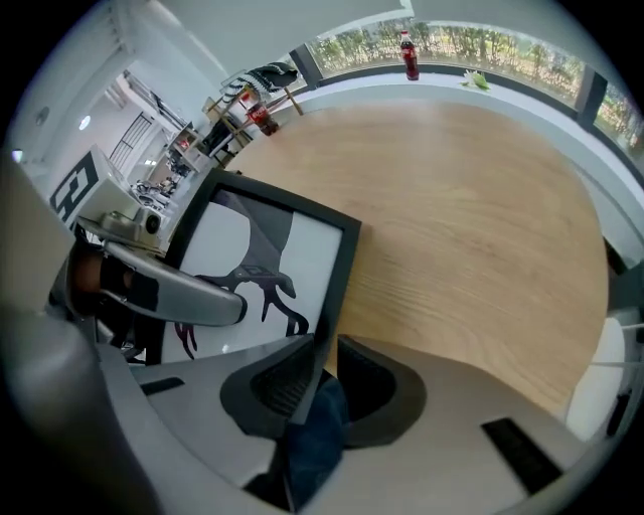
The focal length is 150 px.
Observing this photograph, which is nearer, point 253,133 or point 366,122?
point 366,122

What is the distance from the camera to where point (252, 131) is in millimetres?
1611

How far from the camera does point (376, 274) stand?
0.145 metres

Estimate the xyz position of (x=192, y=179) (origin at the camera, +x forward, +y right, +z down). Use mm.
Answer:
(2566, -2974, -1808)

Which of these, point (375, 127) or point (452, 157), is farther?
point (375, 127)

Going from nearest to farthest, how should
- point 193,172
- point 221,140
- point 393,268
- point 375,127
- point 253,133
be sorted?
point 393,268
point 375,127
point 221,140
point 253,133
point 193,172

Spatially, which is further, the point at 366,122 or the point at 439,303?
the point at 366,122

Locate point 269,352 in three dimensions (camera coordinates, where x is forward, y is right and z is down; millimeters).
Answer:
(77, -32, 54)

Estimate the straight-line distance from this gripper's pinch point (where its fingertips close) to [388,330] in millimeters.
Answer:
68

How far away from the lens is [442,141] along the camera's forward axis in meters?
0.164

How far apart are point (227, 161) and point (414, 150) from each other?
2.852 meters

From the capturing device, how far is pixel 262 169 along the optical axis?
0.360 metres

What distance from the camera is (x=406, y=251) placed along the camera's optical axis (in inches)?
5.50

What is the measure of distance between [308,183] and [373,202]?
0.413 ft

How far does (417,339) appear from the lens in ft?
0.359

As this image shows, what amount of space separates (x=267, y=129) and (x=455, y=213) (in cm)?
62.9

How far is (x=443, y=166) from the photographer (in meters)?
0.152

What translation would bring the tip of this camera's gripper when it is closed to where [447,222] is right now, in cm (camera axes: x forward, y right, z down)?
(2.3, 13.4, -9.1)

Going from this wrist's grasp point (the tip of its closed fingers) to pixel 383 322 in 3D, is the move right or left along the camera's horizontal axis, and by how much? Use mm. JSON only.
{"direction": "right", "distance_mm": 61}

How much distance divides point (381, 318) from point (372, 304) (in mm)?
15

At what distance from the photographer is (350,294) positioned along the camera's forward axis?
0.150 meters

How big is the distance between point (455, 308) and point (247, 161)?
0.671 m

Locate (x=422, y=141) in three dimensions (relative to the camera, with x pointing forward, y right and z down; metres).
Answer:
(0.179, 0.154, -0.186)

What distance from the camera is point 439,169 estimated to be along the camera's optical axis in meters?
0.153

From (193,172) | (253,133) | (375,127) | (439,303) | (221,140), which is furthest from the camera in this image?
(193,172)
